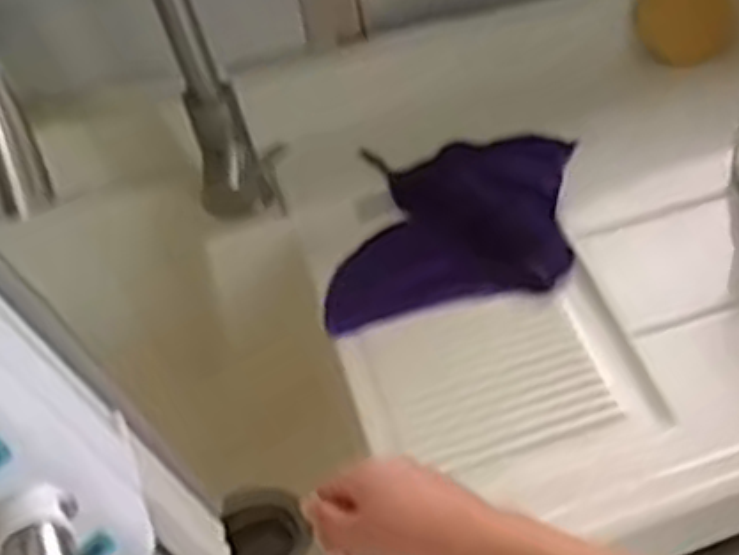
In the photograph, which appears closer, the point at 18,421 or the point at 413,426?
the point at 18,421

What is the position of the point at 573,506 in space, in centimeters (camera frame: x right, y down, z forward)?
(15.2, 17.3, 79.4)

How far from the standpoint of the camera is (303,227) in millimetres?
1042

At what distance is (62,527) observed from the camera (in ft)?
1.708

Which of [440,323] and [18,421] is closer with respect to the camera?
[18,421]

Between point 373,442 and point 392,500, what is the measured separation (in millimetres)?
275

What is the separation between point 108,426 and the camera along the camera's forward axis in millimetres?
648

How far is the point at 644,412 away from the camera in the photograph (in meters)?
0.798

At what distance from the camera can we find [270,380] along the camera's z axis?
102.6 centimetres

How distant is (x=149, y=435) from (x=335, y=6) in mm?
553

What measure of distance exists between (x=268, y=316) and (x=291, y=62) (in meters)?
0.250

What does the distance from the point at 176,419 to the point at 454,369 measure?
0.358m

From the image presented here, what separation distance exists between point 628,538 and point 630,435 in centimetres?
7.7

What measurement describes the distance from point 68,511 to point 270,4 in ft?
2.091

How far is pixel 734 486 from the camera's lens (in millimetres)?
757

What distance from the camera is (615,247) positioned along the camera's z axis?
0.936 m

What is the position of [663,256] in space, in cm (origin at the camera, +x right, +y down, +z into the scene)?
(26.2, -2.0, 93.7)

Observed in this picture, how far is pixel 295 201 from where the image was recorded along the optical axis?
3.440ft

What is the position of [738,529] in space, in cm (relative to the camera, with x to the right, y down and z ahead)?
(27.3, 18.8, 76.2)

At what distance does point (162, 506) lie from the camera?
0.667 meters
